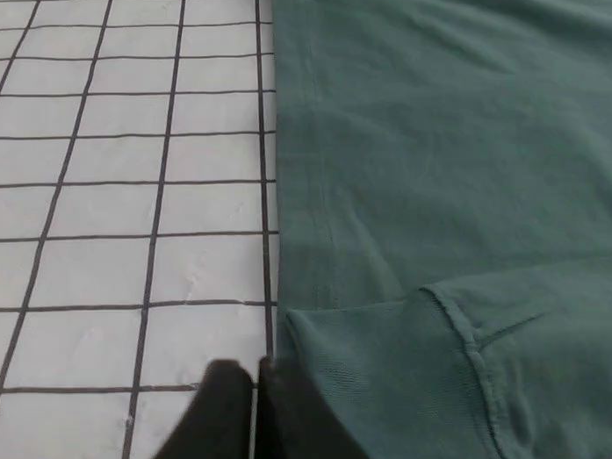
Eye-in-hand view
Q1. Guess how far point (543, 405) is from the lens. Use inches. Tell me briefly.
A1. The range from the camera to point (543, 405) is 11.1 inches.

Q2. Work out how far point (111, 7) is from point (294, 48). Use inches. Tell me briefly.
A2. A straight line from point (111, 7) to point (294, 48) would be 5.3 inches long.

Q3. Estimate how far from the lens point (294, 48) is. Use inches. Tell me briefly.
A3. The camera is separated from point (294, 48) by 18.2 inches.

